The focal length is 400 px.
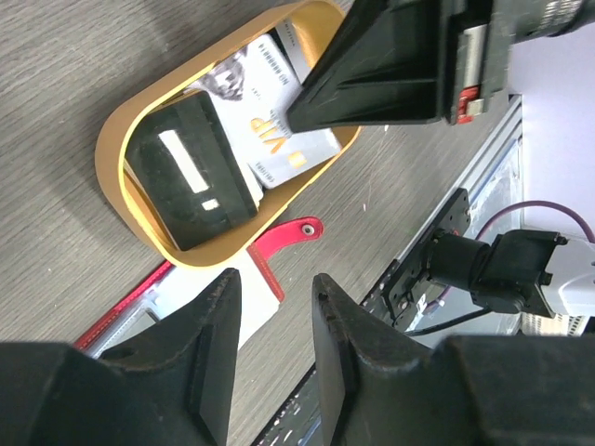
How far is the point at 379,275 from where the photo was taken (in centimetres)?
45.5

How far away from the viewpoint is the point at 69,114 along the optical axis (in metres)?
0.197

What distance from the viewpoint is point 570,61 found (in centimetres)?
55.4

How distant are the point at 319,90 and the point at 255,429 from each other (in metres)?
0.306

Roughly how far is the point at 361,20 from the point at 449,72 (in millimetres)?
47

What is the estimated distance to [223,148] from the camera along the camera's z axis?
0.224m

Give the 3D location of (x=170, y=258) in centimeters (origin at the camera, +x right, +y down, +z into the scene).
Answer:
(-6.8, 1.9, 21.1)

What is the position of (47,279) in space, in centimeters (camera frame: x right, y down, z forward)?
(-13.3, 3.0, 20.7)

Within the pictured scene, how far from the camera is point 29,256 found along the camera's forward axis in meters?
0.198

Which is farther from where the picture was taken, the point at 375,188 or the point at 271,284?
the point at 375,188

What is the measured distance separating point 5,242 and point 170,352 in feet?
0.562

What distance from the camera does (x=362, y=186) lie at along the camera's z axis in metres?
0.392

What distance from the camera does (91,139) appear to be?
0.680ft

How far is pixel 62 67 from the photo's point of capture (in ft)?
0.624

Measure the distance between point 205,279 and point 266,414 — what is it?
173 millimetres

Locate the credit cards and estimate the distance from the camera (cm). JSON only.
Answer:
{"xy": [277, 130], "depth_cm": 22.8}

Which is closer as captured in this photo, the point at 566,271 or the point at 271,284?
the point at 271,284
